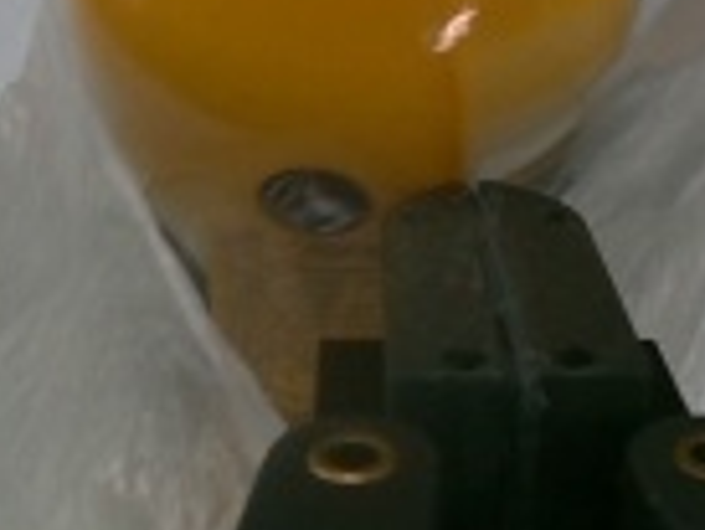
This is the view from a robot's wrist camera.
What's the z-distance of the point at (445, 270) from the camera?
9.5 cm
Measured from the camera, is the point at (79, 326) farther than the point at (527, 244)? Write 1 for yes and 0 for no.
1
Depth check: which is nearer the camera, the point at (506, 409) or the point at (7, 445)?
the point at (506, 409)
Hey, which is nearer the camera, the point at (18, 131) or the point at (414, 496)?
the point at (414, 496)
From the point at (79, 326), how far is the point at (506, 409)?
15.0 cm
